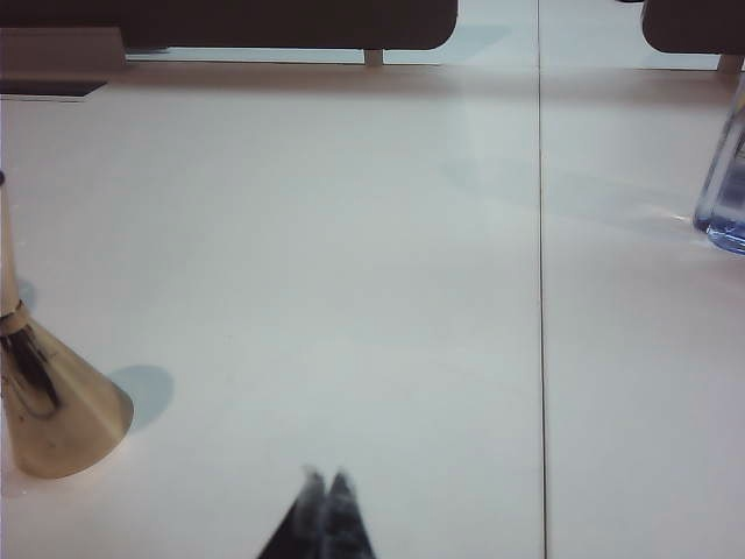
Operator: What forward distance along the tool axis separates the fingertips from the shiny gold metal jigger at (68, 416), in centimeters?
Robot: roughly 9.7 centimeters
Operator: From the wrist camera, does the shiny gold metal jigger at (68, 416) show up left or right of the gripper?
Robot: left
